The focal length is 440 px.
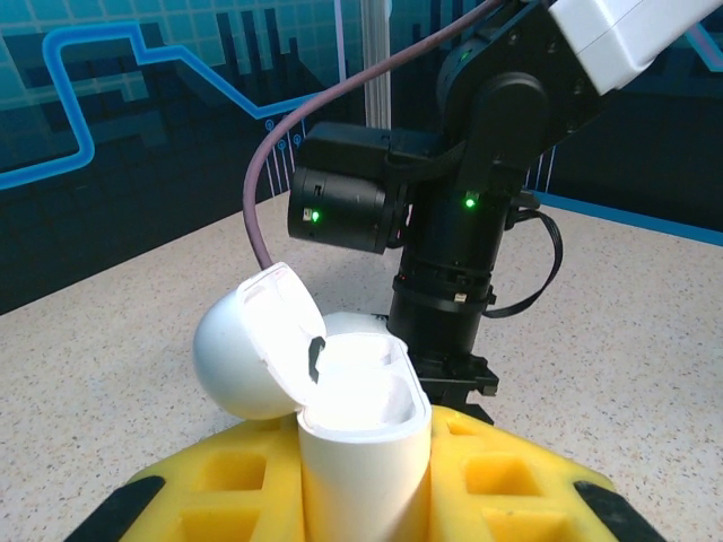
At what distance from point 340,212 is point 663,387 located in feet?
1.101

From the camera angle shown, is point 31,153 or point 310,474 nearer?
point 310,474

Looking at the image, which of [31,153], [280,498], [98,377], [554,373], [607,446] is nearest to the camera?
[280,498]

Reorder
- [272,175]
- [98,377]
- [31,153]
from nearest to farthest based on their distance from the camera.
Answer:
[98,377] < [31,153] < [272,175]

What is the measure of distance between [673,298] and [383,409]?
0.532 metres

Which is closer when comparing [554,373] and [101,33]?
[554,373]

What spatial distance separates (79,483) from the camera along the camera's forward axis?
1.100 feet

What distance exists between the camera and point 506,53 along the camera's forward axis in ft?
0.621

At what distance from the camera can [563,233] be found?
622mm

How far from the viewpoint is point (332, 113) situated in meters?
0.840

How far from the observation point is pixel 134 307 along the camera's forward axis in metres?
0.530

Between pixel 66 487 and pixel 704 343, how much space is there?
1.884 ft

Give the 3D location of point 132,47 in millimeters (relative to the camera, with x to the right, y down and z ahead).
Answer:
(-292, -284, 556)

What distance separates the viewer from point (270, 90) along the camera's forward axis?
72.7 cm

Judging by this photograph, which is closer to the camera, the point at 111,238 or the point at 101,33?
the point at 101,33

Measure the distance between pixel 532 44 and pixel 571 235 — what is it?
0.483 meters

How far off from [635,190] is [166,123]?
0.700m

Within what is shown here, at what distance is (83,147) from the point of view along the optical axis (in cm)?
54.9

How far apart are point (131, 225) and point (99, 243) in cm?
4.8

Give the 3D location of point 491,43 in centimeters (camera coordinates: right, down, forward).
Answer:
(5.6, -9.7, 18.7)

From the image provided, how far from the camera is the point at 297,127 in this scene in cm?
79.1

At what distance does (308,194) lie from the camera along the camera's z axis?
9.41 inches

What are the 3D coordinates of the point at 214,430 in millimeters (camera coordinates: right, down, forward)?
(-125, 136, 371)
